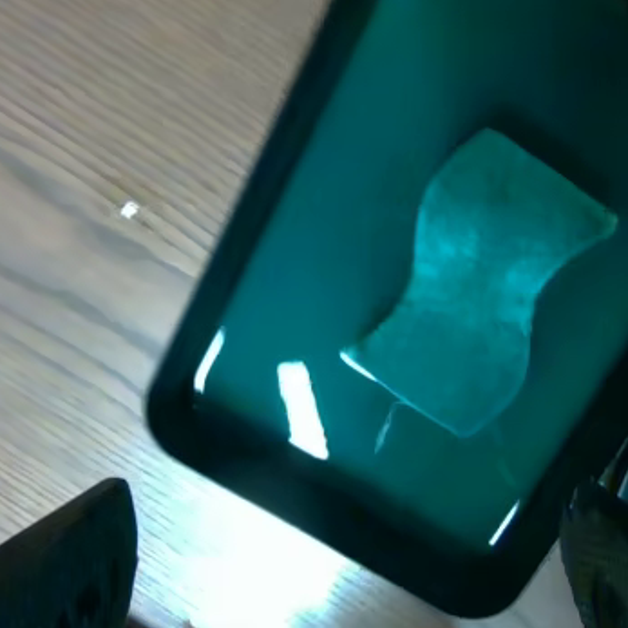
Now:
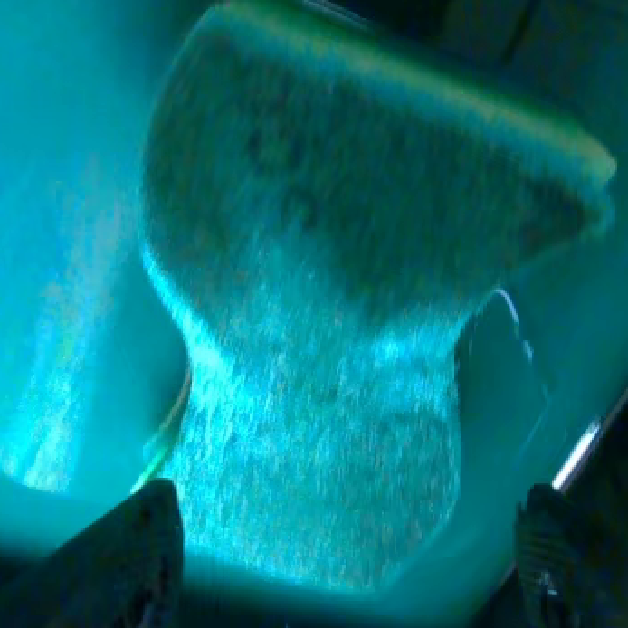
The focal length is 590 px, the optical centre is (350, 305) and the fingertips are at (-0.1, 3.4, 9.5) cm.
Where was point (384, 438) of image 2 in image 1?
[495, 331]
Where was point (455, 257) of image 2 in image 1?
[551, 237]
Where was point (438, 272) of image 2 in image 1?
[543, 242]
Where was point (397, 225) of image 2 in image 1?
[531, 216]
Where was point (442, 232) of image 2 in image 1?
[547, 224]
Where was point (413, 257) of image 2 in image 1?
[533, 232]
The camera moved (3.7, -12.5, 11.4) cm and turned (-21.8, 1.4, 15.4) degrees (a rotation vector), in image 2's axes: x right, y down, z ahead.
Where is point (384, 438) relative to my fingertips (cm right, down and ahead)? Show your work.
In image 1: (495, 331)
Lens distortion: small
Corrected for the turn = (495, 331) rotated by (21.8, -1.4, -15.4) degrees = (460, 60)
Parallax in y = 60 - 438 = -378 px
Pixels from centre = 60 - 305 = -245 px
Depth = (focal length * move down - pixels from centre * move ahead) / parallax = (590 * (-12.5) - (-245) * 11.4) / (-378) = (-7375 - (-2793)) / (-378) = -4582 / (-378) = 12.1 cm
Right of the camera = (x - centre x) * depth / focal length = (384 - 350) * 12.1 / 590 = 0.7 cm
Down from the camera = (y - centre y) * depth / focal length = (438 - 305) * 12.1 / 590 = 2.7 cm
Offset = (right, down, depth) - fingertips = (0.7, 2.7, 12.1) - (-0.1, 3.4, 9.5) = (0.8, -0.7, 2.6) cm
Between the fingers? no
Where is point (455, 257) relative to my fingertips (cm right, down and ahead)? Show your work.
In image 1: (551, 237)
Lens distortion: small
Corrected for the turn = (551, 237) rotated by (21.8, -1.4, -15.4) degrees = (502, -69)
Parallax in y = -69 - 257 = -326 px
Pixels from centre = -69 - 305 = -374 px
Depth = (focal length * move down - pixels from centre * move ahead) / parallax = (590 * (-12.5) - (-374) * 11.4) / (-326) = (-7375 - (-4263.6)) / (-326) = -3111.4 / (-326) = 9.5 cm
Right of the camera = (x - centre x) * depth / focal length = (455 - 350) * 9.5 / 590 = 1.7 cm
Down from the camera = (y - centre y) * depth / focal length = (257 - 305) * 9.5 / 590 = -0.8 cm
Offset = (right, down, depth) - fingertips = (1.7, -0.8, 9.5) - (-0.1, 3.4, 9.5) = (1.8, -4.2, 0.0) cm
Between the fingers? no
